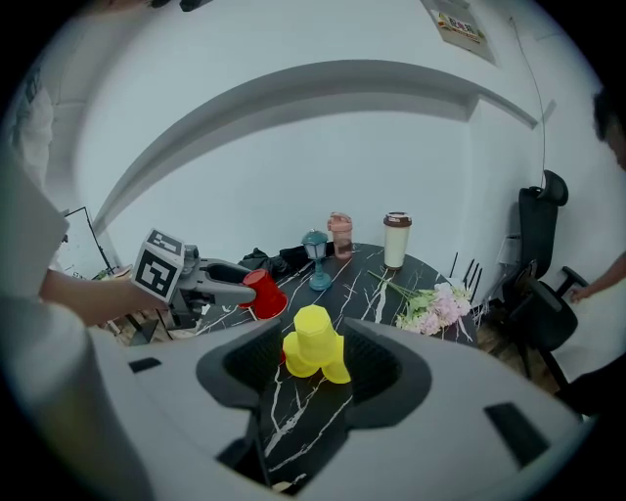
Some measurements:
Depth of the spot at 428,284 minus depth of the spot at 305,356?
approximately 191 mm
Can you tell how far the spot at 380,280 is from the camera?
approximately 448 mm
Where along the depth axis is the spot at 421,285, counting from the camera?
approximately 386 mm
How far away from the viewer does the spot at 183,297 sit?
approximately 164 mm
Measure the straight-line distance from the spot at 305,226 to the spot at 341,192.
approximately 246 mm
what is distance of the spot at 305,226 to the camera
approximately 746 mm
